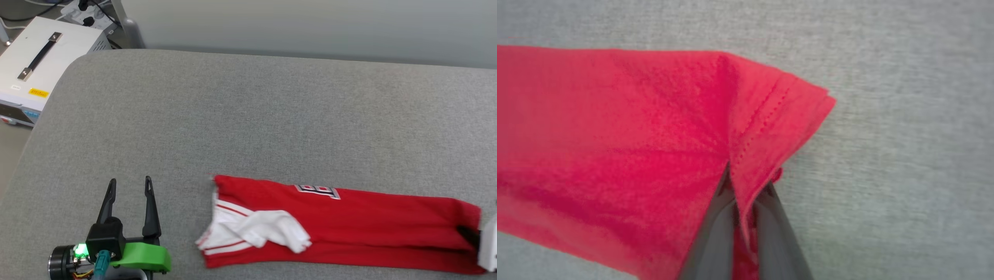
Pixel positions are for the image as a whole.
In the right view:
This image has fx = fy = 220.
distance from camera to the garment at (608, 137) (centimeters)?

11.3

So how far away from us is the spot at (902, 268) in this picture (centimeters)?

10.0

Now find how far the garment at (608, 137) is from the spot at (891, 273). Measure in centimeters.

15.4

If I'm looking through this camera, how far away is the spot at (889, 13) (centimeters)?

9.8

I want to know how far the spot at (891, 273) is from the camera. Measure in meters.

0.100

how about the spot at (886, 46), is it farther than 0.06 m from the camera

Yes

